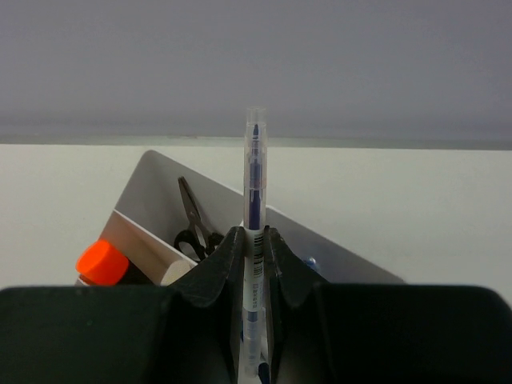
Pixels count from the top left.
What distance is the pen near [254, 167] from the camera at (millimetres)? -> roughly 132 mm
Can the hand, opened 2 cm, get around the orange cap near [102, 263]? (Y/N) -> N
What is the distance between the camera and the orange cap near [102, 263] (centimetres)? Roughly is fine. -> roughly 21 cm
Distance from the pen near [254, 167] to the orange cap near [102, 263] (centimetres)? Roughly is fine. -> roughly 14 cm
